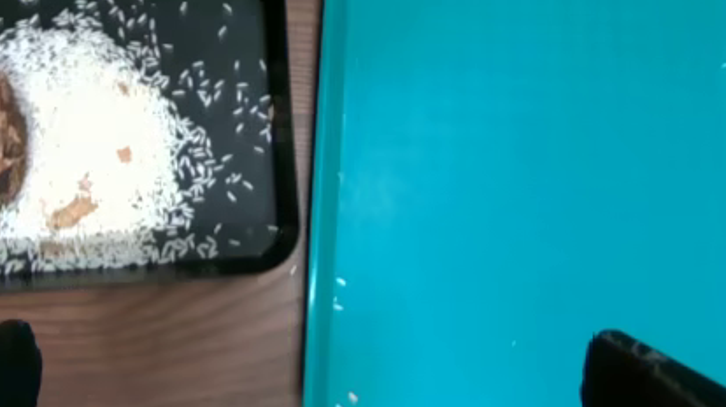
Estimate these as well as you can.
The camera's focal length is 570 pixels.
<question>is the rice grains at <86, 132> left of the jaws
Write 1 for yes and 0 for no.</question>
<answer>1</answer>
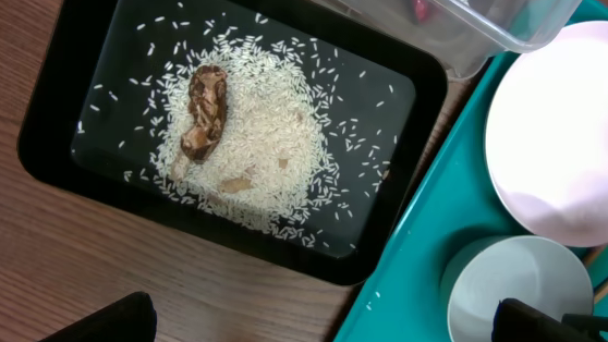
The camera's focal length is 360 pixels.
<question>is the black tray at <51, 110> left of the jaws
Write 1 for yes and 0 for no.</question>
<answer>1</answer>
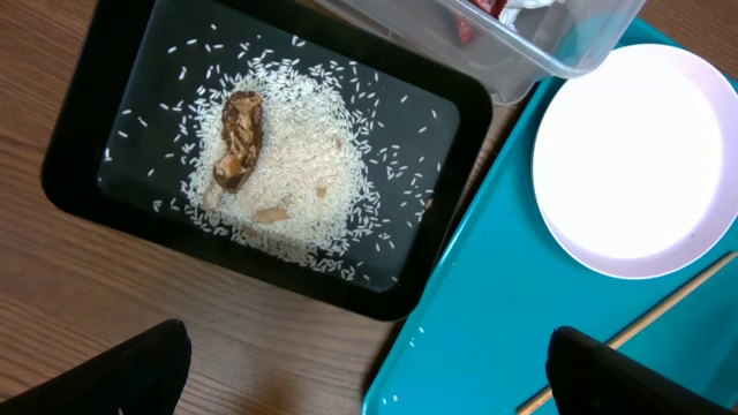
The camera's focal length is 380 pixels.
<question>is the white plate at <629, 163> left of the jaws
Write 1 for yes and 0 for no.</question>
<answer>0</answer>
